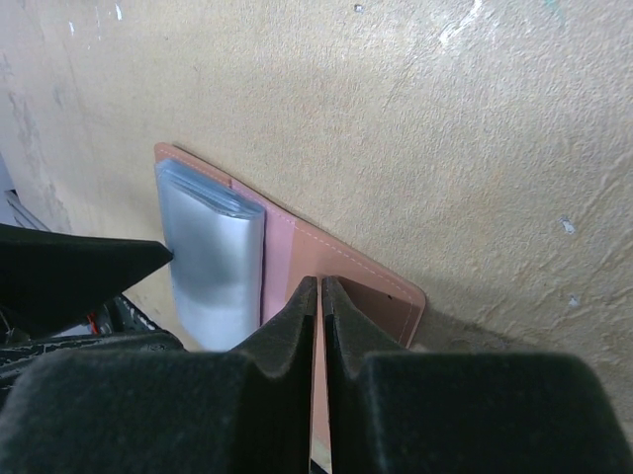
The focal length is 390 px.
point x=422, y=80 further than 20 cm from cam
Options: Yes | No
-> No
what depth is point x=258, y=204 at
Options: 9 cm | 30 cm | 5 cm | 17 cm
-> 17 cm
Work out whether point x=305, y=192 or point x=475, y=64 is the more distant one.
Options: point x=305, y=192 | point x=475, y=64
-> point x=305, y=192
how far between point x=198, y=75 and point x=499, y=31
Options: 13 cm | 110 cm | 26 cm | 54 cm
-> 13 cm
